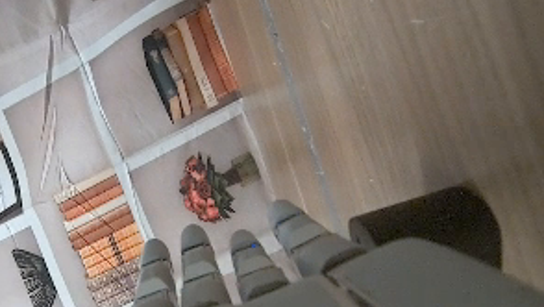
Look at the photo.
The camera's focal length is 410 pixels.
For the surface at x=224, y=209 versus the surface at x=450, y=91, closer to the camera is the surface at x=450, y=91.
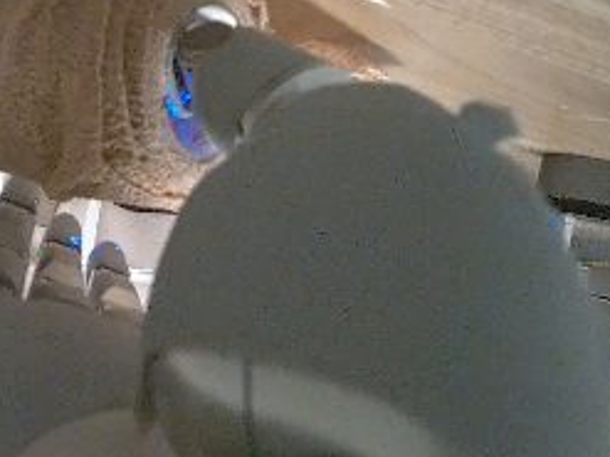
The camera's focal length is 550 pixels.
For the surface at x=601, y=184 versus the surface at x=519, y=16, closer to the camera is the surface at x=519, y=16.
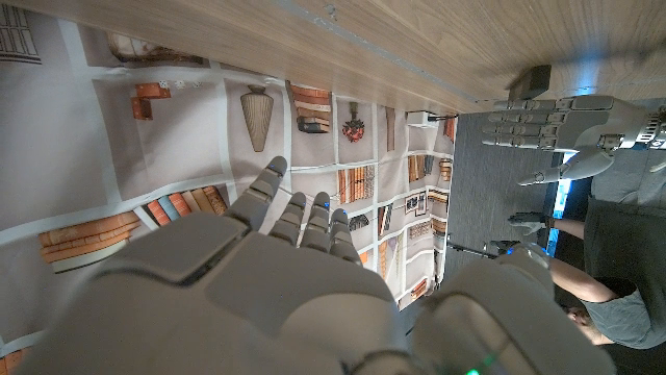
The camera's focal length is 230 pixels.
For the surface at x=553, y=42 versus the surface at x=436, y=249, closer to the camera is the surface at x=553, y=42.
